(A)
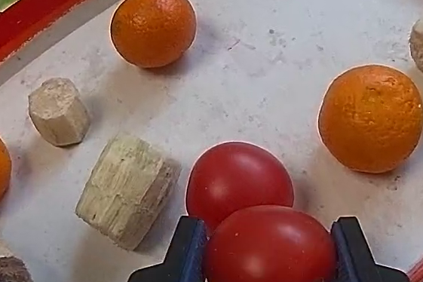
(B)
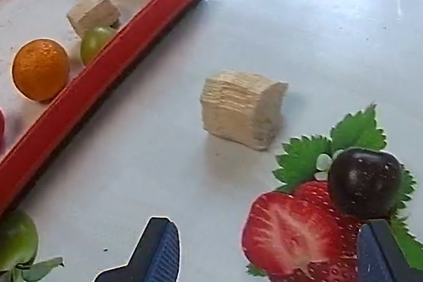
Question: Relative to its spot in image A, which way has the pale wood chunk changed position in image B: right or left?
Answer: right

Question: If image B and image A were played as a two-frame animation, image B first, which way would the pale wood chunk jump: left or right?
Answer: left

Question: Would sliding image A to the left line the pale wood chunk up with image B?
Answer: no

